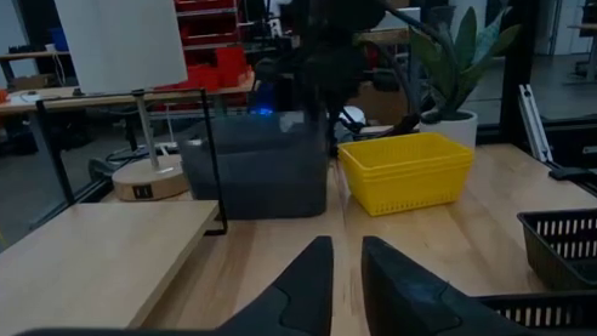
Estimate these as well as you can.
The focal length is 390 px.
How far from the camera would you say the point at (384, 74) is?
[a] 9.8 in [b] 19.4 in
[b]
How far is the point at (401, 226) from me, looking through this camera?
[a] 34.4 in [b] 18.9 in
[b]
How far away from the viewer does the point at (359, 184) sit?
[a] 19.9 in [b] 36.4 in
[a]
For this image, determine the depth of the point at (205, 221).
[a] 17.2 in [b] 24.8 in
[a]
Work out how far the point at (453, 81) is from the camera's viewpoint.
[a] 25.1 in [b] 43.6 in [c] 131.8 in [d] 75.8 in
[a]
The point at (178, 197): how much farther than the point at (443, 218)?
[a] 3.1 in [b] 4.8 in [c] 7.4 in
[b]
